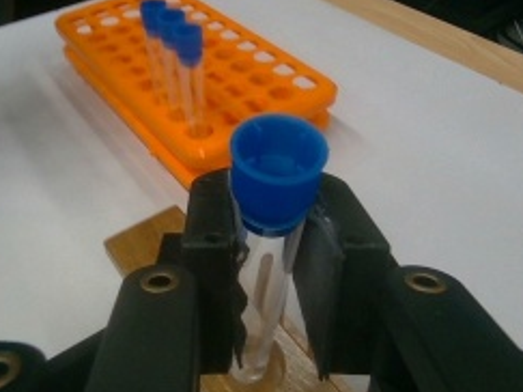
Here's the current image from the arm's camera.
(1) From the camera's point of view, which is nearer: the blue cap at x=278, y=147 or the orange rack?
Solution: The blue cap
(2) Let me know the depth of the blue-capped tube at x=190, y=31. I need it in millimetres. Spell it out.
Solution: Two hundred forty-nine millimetres
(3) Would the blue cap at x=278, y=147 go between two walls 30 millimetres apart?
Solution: Yep
